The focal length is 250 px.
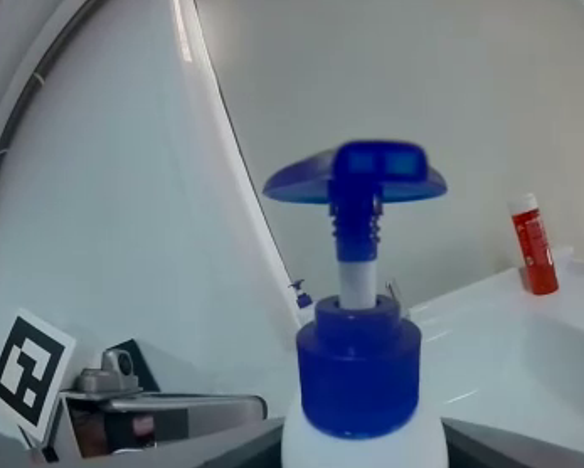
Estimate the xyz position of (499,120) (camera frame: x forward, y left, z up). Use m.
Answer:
(0.579, -0.574, 0.375)

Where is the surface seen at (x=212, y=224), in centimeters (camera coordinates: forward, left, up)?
(71.0, 21.1, 2.7)

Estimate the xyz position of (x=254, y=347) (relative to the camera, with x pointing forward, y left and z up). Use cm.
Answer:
(65.5, 11.0, -29.7)

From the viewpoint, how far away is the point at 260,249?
74.1 centimetres

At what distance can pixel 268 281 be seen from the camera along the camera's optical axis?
711 mm

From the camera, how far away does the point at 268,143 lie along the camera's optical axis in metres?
0.820

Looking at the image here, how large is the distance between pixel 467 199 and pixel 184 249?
804mm

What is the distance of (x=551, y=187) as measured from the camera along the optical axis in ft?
1.668

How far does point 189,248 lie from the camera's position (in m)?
0.732

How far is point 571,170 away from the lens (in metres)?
0.484

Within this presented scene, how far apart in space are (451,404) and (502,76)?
0.946 metres

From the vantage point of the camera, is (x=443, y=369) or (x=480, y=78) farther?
(x=480, y=78)

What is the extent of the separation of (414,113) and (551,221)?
20.62 inches

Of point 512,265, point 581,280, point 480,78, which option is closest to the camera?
point 581,280

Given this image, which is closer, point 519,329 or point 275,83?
point 519,329

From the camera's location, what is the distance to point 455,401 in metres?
0.344

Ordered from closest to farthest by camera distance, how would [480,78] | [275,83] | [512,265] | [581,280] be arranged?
[581,280]
[512,265]
[480,78]
[275,83]

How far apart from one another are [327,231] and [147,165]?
0.594 meters

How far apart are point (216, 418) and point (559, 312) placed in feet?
1.608

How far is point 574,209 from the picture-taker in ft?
1.553

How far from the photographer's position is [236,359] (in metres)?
0.672

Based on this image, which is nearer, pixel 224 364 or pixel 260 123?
pixel 224 364

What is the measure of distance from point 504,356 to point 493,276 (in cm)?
18.9
